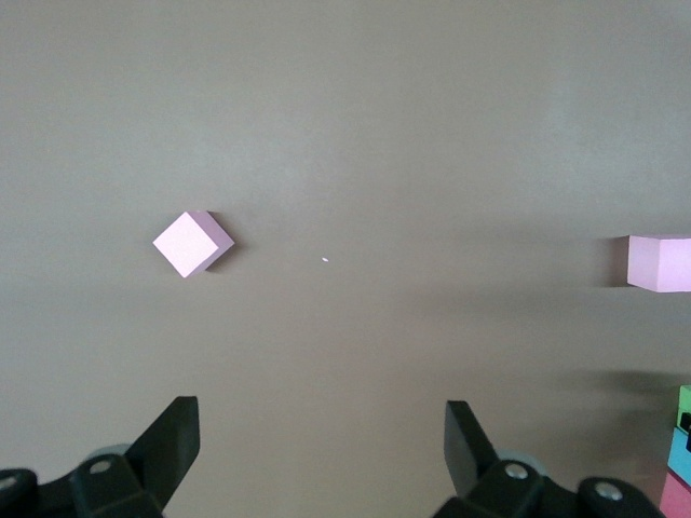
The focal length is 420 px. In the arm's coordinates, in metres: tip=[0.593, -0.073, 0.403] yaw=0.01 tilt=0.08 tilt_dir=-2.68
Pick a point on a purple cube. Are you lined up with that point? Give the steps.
Purple cube: at (195, 240)
Where the gripper would land: (363, 272)
Error right in the image ≈ -0.202 m
Error up in the image ≈ 0.051 m
Image right, in the arm's axes = (cos(yaw), sin(yaw)) = (cos(0.01), sin(0.01)) = (1.000, 0.010)
Image up, in the arm's axes = (-sin(yaw), cos(yaw)) = (-0.010, 1.000)
Move = error right × image right + error up × image up = -0.202 × (1.000, 0.010) + 0.051 × (-0.010, 1.000) = (-0.203, 0.049) m
New position = tip + move = (0.593, -0.073) + (-0.203, 0.049) = (0.390, -0.024) m
Length of the move = √((-0.203)² + 0.049²) = 0.209 m
Lined up (within 0.02 m)? 0.209 ≥ 0.02, so no
